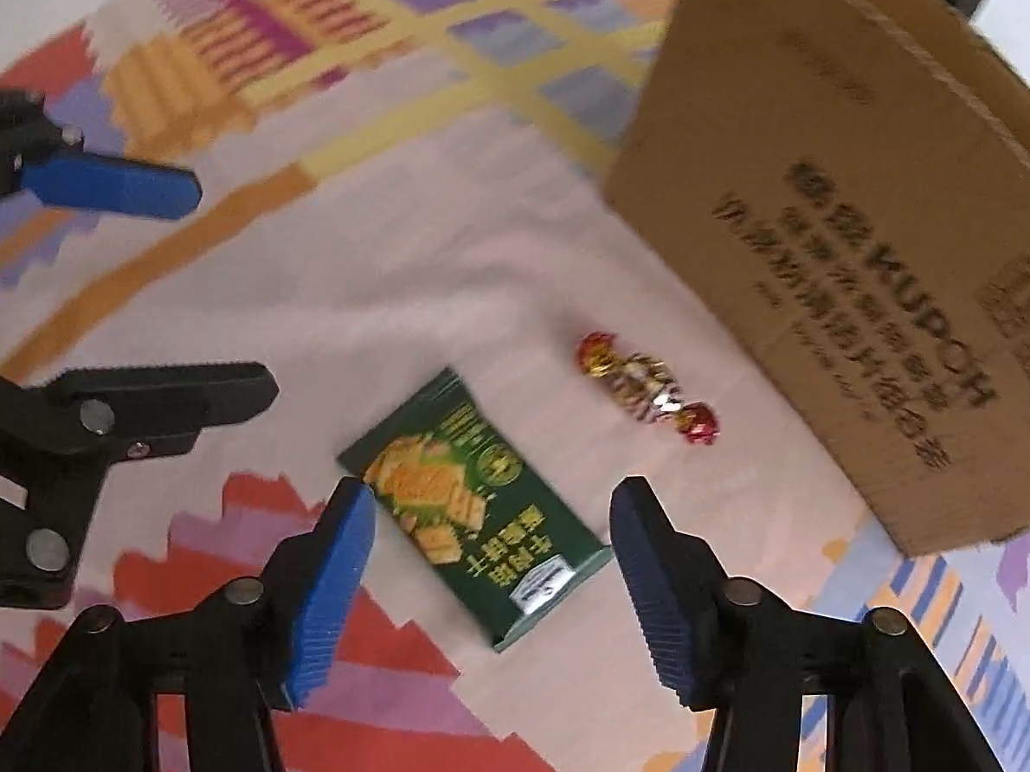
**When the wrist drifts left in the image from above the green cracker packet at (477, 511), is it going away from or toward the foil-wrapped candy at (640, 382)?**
Away from

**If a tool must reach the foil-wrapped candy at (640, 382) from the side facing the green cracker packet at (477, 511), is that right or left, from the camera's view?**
Left

